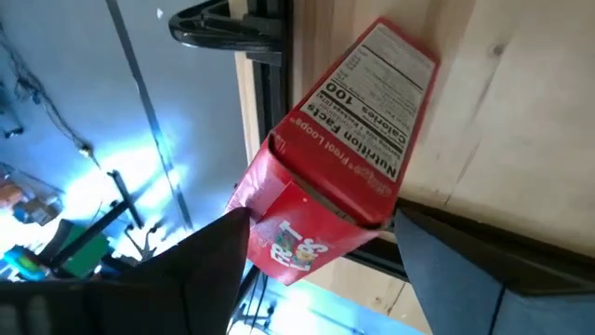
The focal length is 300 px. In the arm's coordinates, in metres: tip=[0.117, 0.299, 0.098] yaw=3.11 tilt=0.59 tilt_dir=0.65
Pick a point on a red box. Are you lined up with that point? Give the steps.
Red box: at (317, 189)
Spot straight below the gripper: (327, 222)
Error right in the picture ≈ 0.000 m
Error up in the picture ≈ 0.027 m
Picture right, in the arm's axes = (cos(yaw), sin(yaw)) = (cos(3.11), sin(3.11)) = (-1.000, 0.032)
Picture up, in the arm's axes = (-sin(yaw), cos(yaw)) = (-0.032, -1.000)
Move = error right × picture right + error up × picture up = 0.000 × (-1.000, 0.032) + 0.027 × (-0.032, -1.000) = (-0.001, -0.027) m
New position = tip + move = (0.117, 0.299) + (-0.001, -0.027) = (0.116, 0.272) m
Length of the move = √((-0.001)² + (-0.027)²) = 0.027 m
Lined up (within 0.02 m)? 0.027 ≥ 0.02, so no
